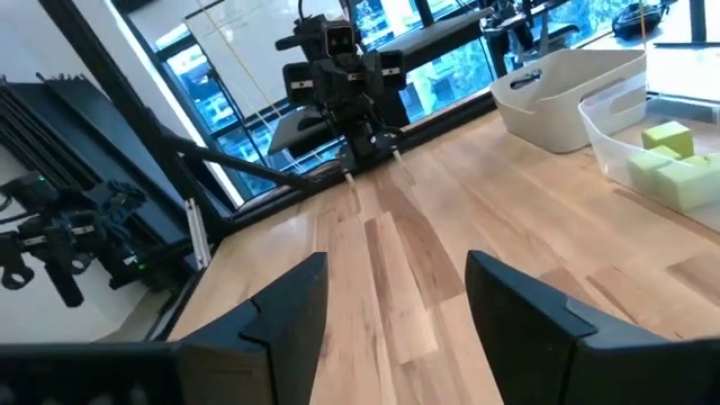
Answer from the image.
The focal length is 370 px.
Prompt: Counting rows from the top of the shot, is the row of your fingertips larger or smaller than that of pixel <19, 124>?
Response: larger

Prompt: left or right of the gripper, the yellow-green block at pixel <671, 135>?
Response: right

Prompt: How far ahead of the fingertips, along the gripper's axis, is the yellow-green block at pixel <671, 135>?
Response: about 10.1 in

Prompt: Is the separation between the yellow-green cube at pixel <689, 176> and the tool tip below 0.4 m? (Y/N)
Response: Y

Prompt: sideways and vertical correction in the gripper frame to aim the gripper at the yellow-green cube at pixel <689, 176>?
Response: 9.5 in right, 1.0 in down

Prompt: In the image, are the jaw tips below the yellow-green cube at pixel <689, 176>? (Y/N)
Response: Y

